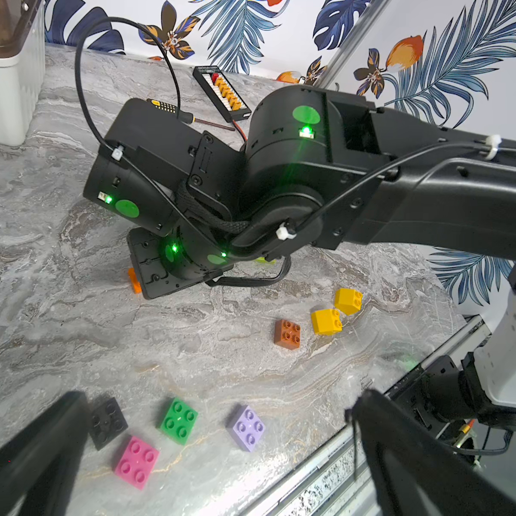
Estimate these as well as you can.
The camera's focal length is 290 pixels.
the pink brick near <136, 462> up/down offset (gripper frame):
8.5 in down
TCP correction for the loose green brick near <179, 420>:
1.9 in to the left; 8.3 in down
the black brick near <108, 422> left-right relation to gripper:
Left
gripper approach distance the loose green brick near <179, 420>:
5.3 in
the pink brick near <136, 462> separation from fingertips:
9.9 in
